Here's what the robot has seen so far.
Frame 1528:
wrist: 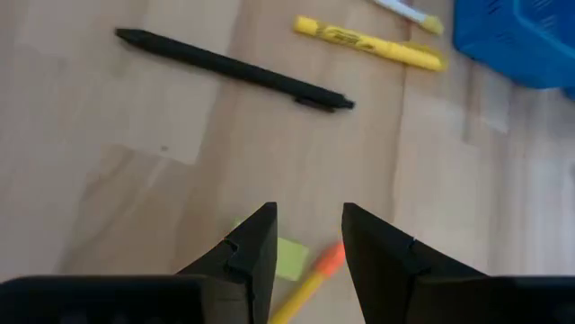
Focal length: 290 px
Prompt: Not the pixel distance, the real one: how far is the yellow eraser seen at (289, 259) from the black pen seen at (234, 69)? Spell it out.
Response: four inches

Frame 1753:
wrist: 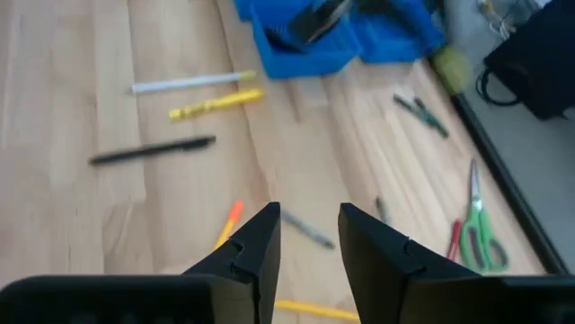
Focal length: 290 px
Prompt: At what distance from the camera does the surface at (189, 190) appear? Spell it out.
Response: fourteen inches

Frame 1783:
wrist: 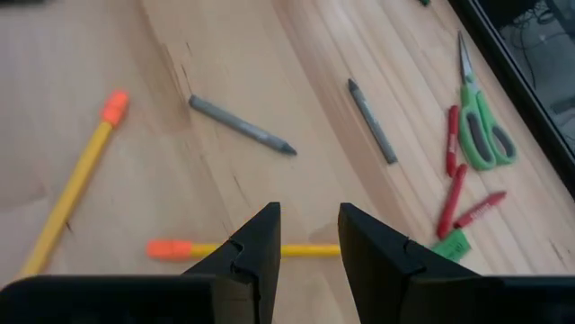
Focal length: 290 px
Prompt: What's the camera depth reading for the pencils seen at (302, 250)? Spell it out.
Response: eight inches

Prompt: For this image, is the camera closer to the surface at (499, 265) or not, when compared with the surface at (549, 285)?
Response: no

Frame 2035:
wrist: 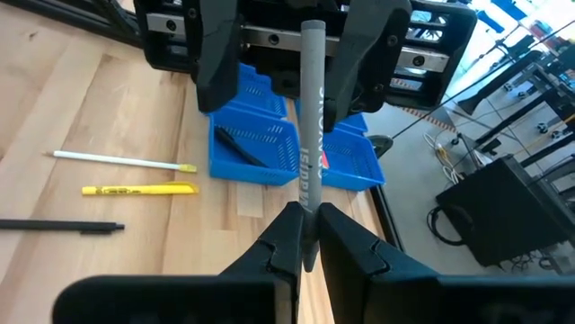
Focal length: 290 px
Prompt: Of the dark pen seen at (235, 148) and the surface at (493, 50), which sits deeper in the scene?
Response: the surface at (493, 50)

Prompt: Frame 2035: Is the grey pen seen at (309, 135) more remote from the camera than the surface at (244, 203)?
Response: no

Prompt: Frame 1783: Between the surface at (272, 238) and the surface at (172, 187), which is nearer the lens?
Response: the surface at (272, 238)

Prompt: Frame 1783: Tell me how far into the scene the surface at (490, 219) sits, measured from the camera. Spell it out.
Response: eleven inches

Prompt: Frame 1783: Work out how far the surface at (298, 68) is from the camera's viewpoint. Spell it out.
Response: ten inches

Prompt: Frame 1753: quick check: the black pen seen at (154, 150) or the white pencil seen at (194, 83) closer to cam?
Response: the black pen

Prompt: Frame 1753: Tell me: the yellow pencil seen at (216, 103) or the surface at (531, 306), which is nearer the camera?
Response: the surface at (531, 306)

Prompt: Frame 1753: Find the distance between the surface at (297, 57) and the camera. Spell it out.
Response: sixteen inches

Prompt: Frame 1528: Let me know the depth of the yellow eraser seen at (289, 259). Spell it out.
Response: seven inches

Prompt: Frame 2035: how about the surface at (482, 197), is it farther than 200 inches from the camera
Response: no

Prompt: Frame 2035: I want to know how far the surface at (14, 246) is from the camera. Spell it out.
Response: eleven inches

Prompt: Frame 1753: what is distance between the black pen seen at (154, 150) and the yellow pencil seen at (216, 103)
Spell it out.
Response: four inches

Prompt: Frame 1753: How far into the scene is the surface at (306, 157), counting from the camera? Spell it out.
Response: sixteen inches

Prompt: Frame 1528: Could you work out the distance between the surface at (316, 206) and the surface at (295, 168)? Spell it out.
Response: one inch

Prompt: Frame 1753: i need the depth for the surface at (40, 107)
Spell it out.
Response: fourteen inches

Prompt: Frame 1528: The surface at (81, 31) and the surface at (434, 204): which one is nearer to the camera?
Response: the surface at (81, 31)

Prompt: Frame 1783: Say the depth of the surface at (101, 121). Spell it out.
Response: seven inches

